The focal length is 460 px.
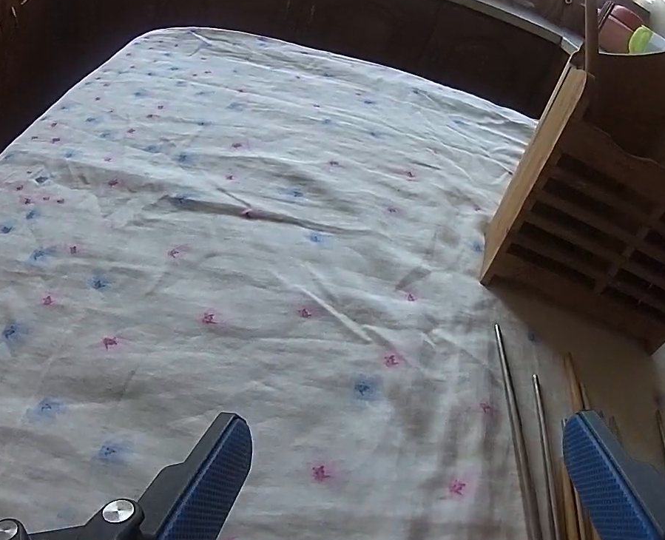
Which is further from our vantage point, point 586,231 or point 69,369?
point 586,231

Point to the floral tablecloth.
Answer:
(194, 262)

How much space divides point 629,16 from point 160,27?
156.4 centimetres

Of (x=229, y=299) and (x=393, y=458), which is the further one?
(x=229, y=299)

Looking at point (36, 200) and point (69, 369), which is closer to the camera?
point (69, 369)

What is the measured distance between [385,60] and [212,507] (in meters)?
1.26

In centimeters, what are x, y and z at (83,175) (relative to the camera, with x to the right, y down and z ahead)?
(-15.8, -5.9, 25.1)

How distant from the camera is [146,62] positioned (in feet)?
1.27

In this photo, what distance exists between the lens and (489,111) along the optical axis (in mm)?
463

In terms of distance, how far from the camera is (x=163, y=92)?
34.7cm

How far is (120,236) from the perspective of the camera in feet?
0.73

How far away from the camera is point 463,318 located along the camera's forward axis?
0.24m

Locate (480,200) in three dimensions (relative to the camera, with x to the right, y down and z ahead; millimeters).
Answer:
(110, -54, 329)

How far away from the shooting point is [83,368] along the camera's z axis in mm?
168

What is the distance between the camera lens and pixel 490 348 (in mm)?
225

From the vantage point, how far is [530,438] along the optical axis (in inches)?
7.45

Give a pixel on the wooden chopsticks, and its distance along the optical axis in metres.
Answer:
(578,535), 0.152 metres

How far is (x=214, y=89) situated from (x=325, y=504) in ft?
1.11

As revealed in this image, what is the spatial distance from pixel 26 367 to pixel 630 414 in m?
0.31
